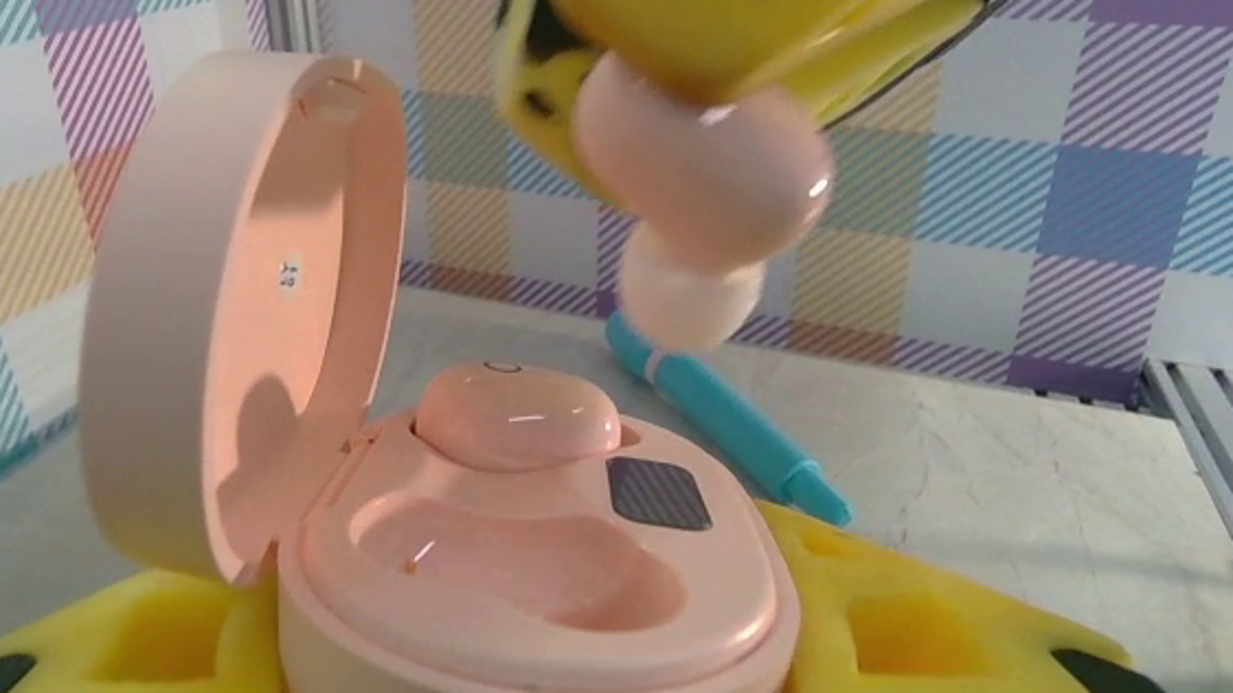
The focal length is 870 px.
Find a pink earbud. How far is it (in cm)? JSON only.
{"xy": [492, 415], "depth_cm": 8.3}
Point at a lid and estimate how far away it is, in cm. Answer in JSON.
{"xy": [196, 301], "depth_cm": 5.0}
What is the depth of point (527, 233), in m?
0.818
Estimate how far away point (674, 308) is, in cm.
7.0
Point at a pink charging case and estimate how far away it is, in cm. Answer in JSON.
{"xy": [595, 606], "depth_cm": 5.8}
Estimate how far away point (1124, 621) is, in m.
0.430
